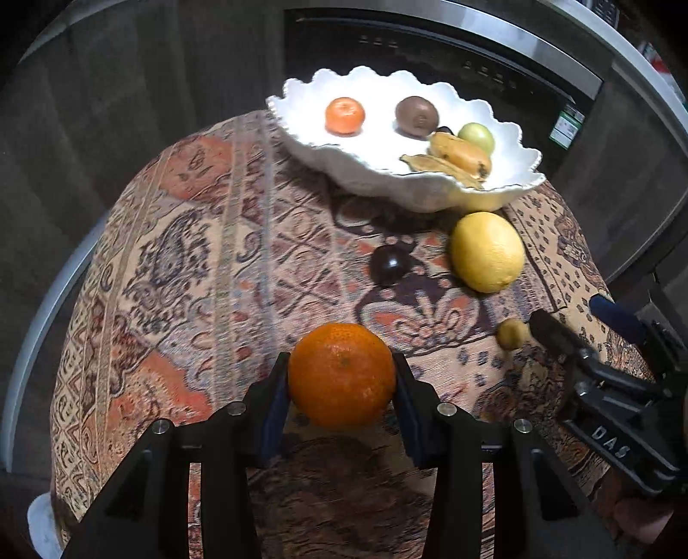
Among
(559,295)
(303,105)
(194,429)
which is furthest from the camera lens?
(303,105)

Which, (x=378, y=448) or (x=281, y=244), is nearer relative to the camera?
(x=378, y=448)

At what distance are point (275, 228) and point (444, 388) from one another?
0.169 m

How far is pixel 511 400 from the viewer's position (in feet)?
0.471

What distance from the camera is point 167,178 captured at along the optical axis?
233mm

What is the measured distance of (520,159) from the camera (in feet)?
0.700

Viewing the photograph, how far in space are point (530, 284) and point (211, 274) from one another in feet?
0.865

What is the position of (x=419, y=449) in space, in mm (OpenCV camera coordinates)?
(22, 44, 63)

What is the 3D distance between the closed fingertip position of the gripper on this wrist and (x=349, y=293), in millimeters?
58

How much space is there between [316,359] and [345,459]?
0.073 m

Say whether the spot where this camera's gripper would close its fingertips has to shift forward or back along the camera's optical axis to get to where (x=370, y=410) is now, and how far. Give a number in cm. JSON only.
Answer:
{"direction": "back", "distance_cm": 4.0}

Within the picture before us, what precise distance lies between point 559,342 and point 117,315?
0.962 ft

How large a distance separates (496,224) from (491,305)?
0.206ft

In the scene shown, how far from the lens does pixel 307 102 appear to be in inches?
9.70

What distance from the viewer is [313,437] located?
0.425 ft

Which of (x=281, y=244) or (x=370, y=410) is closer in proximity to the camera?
(x=370, y=410)

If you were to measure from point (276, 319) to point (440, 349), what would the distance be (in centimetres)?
10.7

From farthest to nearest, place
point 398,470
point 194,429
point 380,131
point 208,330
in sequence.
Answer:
1. point 380,131
2. point 208,330
3. point 398,470
4. point 194,429

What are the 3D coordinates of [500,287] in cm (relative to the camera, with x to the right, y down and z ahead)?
(11.2, -0.3, 16.1)

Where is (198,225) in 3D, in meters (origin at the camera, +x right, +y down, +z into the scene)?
(-0.121, -0.056, 0.198)

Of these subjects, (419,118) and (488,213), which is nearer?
(488,213)

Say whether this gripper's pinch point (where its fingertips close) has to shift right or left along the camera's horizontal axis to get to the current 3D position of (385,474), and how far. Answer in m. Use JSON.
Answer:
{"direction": "right", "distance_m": 0.025}

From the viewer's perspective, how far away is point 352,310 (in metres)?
0.171

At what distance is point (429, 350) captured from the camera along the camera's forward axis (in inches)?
6.31

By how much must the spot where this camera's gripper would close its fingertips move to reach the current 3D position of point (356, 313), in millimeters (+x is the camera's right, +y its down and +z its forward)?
(10, -21, 39)

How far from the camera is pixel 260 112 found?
1.046 ft

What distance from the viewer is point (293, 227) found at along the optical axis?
204mm
